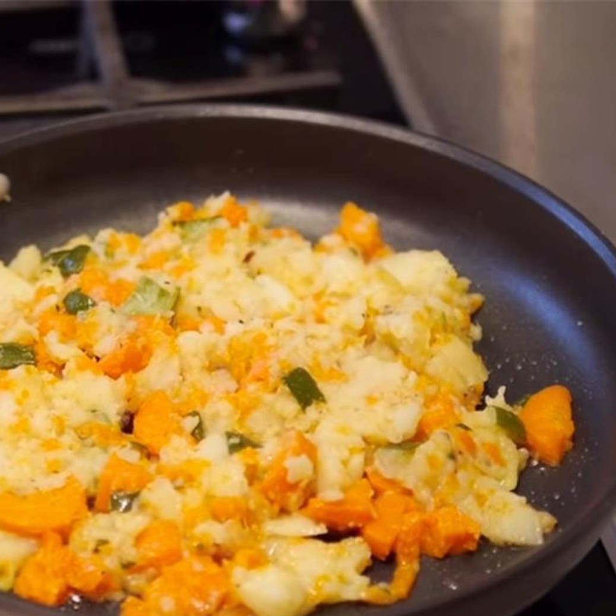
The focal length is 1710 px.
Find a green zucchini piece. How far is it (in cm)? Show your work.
Pixel: (150, 299)
Edge pixels: (122, 305), (178, 294)
Size in pixels = sqrt((178 - 122)^2 + (305 - 294)^2) = 57 px
Actual size ≈ 2.0 cm
Distance = focal length * actual size / size in pixels = 1710 * 2.0 / 57 = 60.0 cm
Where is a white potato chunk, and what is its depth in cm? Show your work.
Pixel: (326, 566)
Edge pixels: (269, 551), (369, 579)
Size in pixels = sqrt((369 - 269)^2 + (579 - 551)^2) = 104 px
Actual size ≈ 3.0 cm
Distance = focal length * actual size / size in pixels = 1710 * 3.0 / 104 = 49.3 cm
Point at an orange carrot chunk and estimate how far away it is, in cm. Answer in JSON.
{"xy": [181, 595], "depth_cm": 48.3}
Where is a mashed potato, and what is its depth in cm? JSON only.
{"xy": [209, 419], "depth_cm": 53.9}
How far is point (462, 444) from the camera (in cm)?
53.1
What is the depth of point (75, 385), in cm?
54.8
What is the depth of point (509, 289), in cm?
61.8
